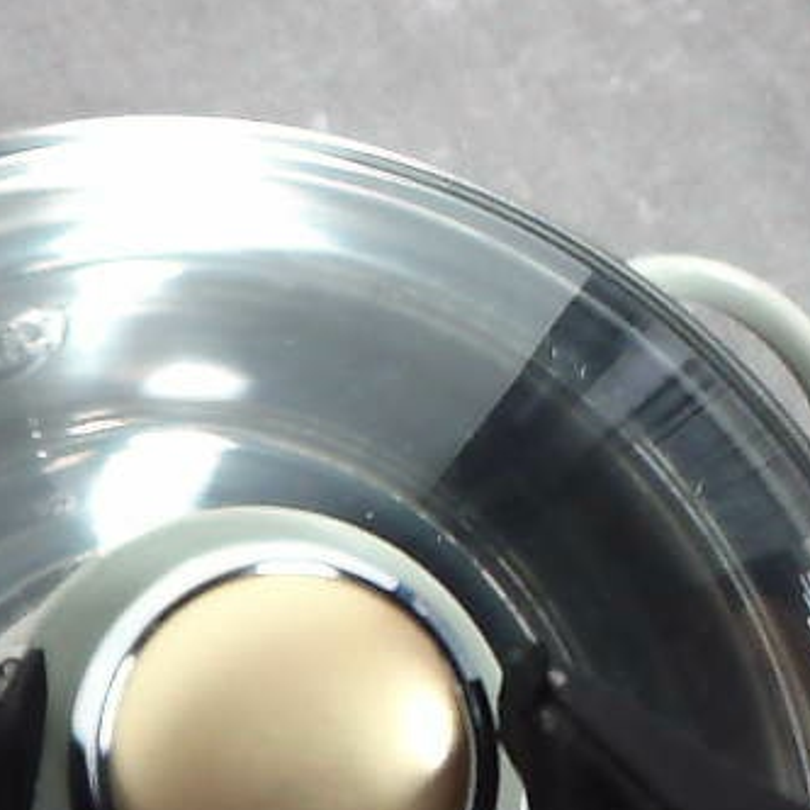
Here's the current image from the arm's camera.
Operator: Up or down from the gripper's aim in the wrist cam: how far to the pot handle at x=711, y=285?
Robot: up 0.9 in
Operator: How far are the pincers' tips from the round knob at x=290, y=735?
Robot: approximately 0.7 in
Operator: Am I, at my fingertips, closer than 2 in to the lid at x=20, y=353?
Robot: no
Operator: distance left right from fingers to the pot handle at x=711, y=285?
Robot: right 3.6 in
